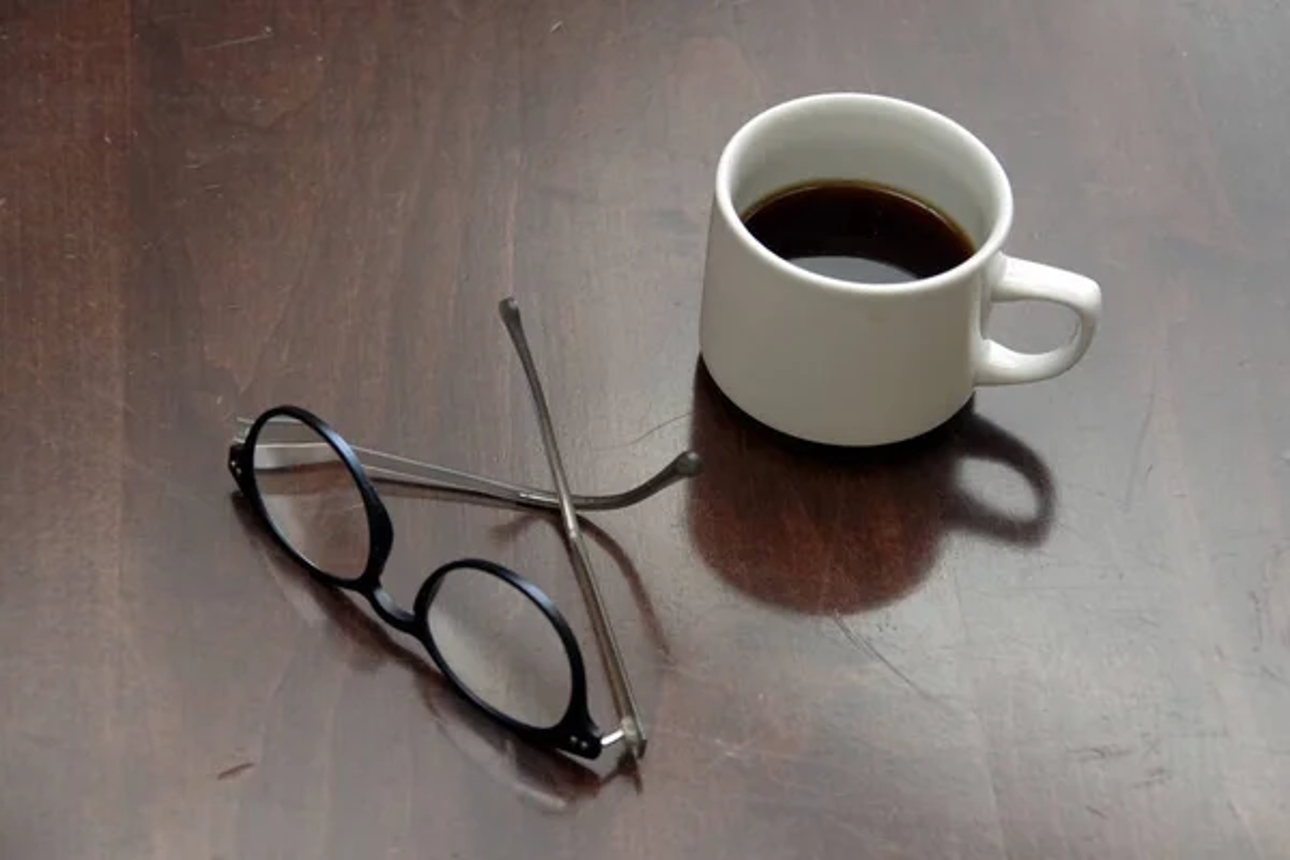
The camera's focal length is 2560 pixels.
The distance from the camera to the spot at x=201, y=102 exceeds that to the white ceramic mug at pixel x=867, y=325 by 135 mm.
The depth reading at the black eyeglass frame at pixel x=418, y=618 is 662 mm.
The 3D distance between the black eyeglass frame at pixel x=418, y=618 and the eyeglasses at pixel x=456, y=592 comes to 18 mm.
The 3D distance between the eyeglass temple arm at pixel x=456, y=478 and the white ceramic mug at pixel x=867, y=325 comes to 122 mm.
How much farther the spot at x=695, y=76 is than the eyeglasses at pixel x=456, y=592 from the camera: 149 mm.
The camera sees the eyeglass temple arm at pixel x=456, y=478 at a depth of 702 mm.
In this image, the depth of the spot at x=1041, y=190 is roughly 789 mm.
